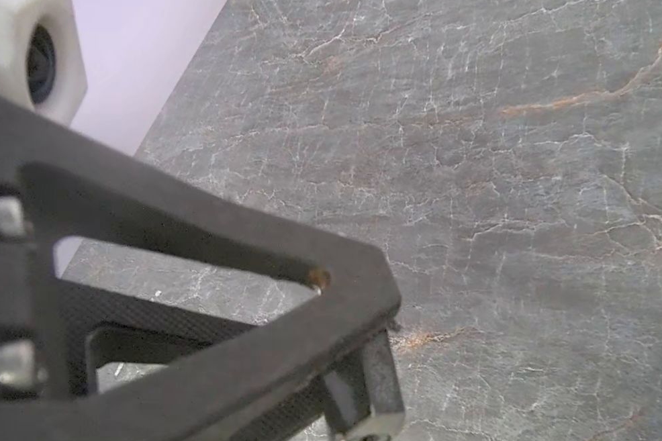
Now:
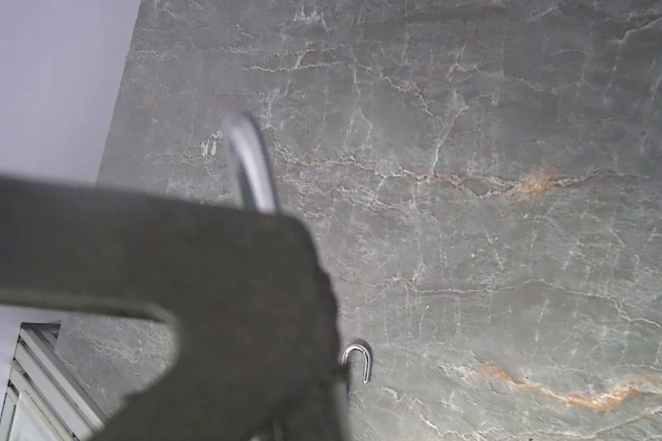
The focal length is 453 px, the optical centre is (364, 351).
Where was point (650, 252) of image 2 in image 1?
[512, 393]
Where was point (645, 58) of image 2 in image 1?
[489, 251]
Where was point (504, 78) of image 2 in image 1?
[389, 262]
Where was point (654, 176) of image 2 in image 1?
[506, 332]
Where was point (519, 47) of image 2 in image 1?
[400, 242]
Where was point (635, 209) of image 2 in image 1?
[495, 358]
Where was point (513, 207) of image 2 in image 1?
[399, 359]
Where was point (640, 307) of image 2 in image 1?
out of view
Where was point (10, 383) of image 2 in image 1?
out of view
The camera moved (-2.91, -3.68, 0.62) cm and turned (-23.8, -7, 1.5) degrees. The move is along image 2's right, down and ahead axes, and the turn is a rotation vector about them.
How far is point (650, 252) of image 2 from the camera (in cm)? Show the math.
Match in image 1: (512, 393)
Lens distortion: small, but non-square pixels can throw off triangulation
Estimated depth ≈ 22.1 cm
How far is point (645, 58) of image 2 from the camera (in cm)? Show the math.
Match in image 1: (489, 251)
Lens distortion: small, but non-square pixels can throw off triangulation
Estimated depth ≈ 22.1 cm
